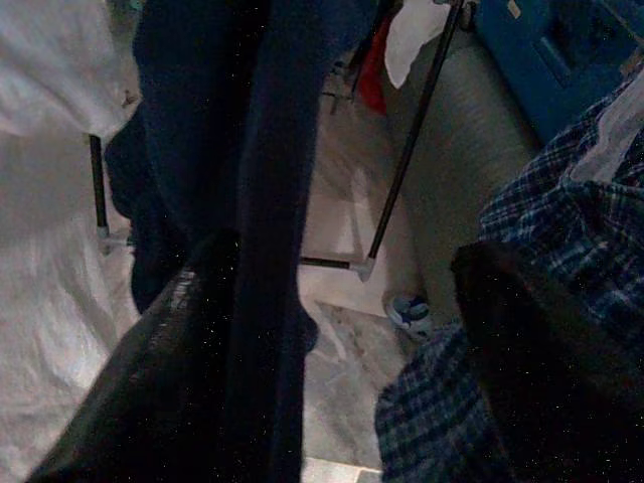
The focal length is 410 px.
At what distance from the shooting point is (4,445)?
60.9cm

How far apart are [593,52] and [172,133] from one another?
59.8cm

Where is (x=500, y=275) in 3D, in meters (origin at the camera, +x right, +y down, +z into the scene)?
(0.036, 0.008, 0.082)

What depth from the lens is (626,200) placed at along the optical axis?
20.2cm

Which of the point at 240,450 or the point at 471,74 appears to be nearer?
the point at 240,450

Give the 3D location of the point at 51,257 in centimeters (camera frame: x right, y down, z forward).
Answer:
(-53.0, 4.2, 78.8)

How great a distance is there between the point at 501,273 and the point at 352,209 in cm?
96.0

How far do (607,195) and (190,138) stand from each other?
8.52 inches

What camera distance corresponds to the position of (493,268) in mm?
84

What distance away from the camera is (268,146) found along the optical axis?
0.073 m

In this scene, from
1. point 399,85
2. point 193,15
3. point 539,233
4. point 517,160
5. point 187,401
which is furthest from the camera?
point 399,85

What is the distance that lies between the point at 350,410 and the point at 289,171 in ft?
2.557

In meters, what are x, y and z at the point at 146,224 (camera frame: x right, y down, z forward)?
(-0.058, -0.004, 0.133)

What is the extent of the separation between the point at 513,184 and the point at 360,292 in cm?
60.3

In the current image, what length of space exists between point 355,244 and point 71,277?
603 mm

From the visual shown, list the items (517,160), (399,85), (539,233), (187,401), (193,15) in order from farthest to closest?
(399,85) > (517,160) > (539,233) > (193,15) > (187,401)

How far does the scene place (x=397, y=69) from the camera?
93.8cm

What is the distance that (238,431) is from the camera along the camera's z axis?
0.217 ft

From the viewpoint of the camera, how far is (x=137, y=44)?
3.63 inches

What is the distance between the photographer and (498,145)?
60.6 cm

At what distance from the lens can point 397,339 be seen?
0.880 metres

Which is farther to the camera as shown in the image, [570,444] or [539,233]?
[539,233]

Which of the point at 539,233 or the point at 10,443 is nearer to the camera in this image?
the point at 539,233
